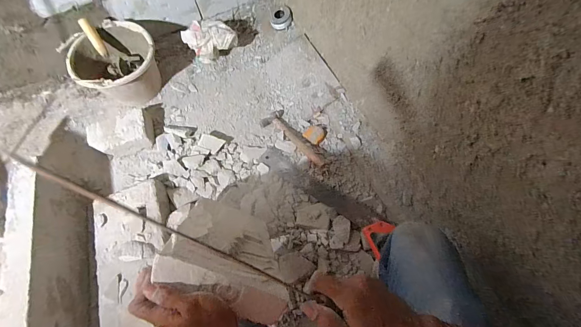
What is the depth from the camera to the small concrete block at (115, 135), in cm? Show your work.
Edge pixels: (85, 132), (154, 132)
Physical size parallel to the image plane: about 24.1 cm
Size in pixels = 154 - 85 = 69 px
Focal length: about 300 px
Depth = focal length * physical size / size in pixels = 300 * 24.1 / 69 = 104.8 cm
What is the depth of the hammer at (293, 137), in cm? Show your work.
Edge pixels: (262, 119), (326, 163)
Physical size parallel to the image plane: about 26.7 cm
Size in pixels = sqrt((326 - 262)^2 + (163 - 119)^2) = 78 px
Depth = focal length * physical size / size in pixels = 300 * 26.7 / 78 = 102.7 cm
